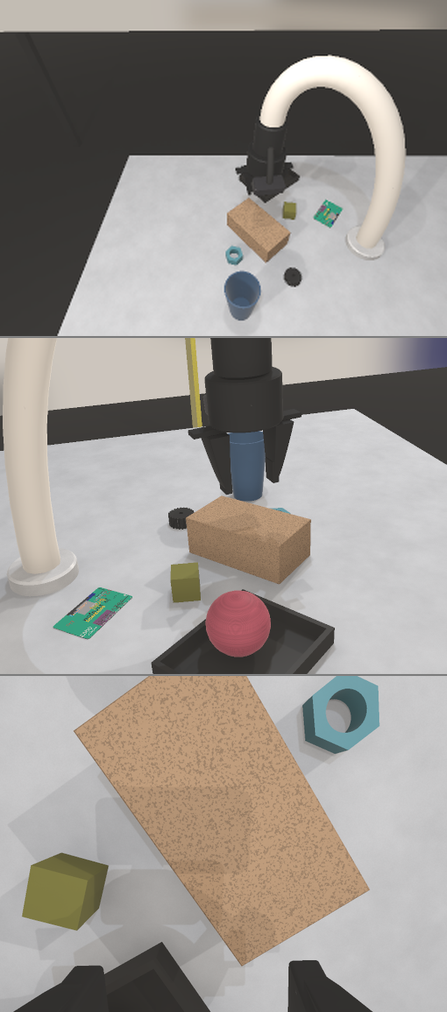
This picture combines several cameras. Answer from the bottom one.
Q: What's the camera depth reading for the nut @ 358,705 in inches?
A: 7.0 inches.
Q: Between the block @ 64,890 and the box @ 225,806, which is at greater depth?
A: The block.
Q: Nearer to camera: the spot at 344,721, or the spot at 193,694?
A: The spot at 193,694.
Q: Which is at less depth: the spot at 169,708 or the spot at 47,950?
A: The spot at 169,708.
